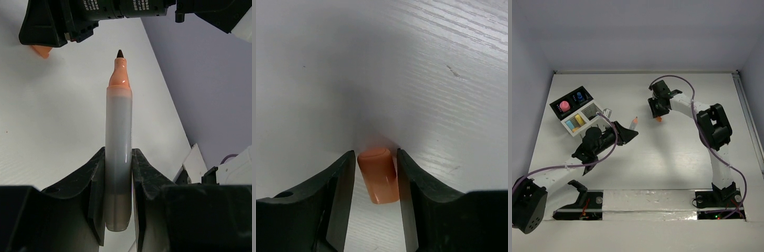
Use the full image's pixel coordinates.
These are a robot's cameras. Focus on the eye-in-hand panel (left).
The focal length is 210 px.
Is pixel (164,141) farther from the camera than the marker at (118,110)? Yep
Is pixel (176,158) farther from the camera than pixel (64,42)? Yep
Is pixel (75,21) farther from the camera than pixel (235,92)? Nope
